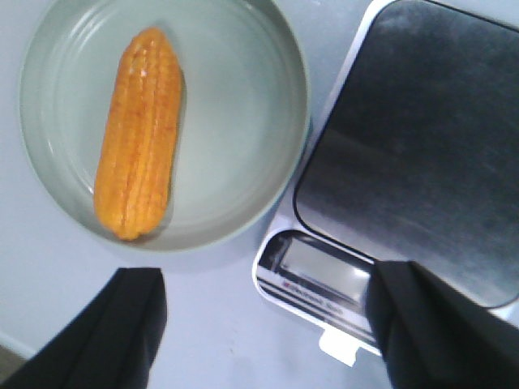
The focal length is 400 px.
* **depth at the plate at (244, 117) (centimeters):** 27
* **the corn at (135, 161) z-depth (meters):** 0.24
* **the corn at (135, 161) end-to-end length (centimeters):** 13
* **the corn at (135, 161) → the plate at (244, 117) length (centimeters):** 8
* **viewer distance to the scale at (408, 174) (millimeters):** 222
